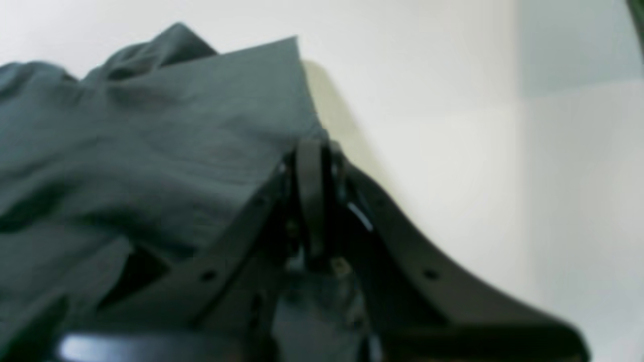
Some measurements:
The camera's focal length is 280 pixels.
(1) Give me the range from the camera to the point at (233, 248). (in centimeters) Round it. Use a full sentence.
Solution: The camera is separated from the point at (233, 248) by 7 centimeters.
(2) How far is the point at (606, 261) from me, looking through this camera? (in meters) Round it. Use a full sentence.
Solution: The distance from the camera to the point at (606, 261) is 0.15 meters.
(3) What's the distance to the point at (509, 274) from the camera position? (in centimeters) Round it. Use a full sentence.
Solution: In camera coordinates, the point at (509, 274) has a depth of 16 centimeters.
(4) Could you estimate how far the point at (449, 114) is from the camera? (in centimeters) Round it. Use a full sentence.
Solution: From the lens, the point at (449, 114) is about 20 centimeters away.
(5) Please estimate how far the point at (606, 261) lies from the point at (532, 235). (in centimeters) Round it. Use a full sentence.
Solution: The point at (532, 235) lies at a distance from the point at (606, 261) of about 4 centimeters.
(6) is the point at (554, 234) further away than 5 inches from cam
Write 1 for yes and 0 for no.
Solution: 1
